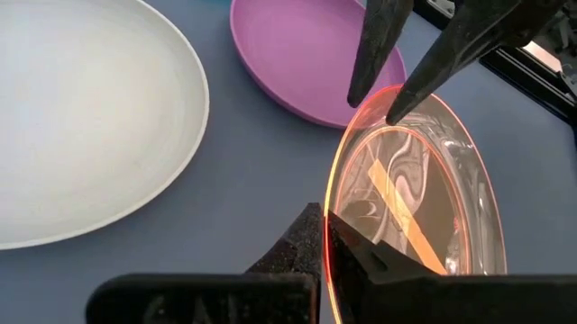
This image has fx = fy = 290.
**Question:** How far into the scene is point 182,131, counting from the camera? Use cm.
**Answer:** 19.9 centimetres.

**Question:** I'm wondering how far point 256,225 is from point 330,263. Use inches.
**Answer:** Around 5.0 inches.

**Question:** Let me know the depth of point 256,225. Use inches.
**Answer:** Somewhere near 8.2 inches.

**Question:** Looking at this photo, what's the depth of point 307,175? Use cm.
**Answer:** Depth: 24.3 centimetres.

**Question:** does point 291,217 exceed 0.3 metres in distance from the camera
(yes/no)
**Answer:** no

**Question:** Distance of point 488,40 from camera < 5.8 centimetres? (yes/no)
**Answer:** no

